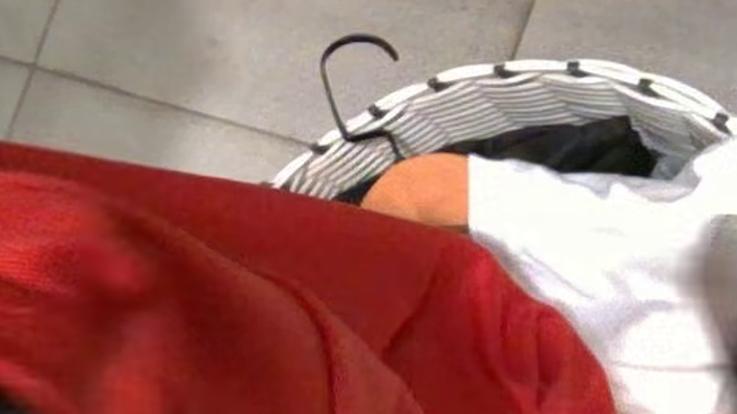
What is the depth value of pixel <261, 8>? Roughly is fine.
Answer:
96 centimetres from the camera.
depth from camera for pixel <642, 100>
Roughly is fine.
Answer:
Maybe 44 centimetres.
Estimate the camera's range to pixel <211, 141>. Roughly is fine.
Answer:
About 96 centimetres from the camera.
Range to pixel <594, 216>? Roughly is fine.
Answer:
Its depth is about 42 centimetres.
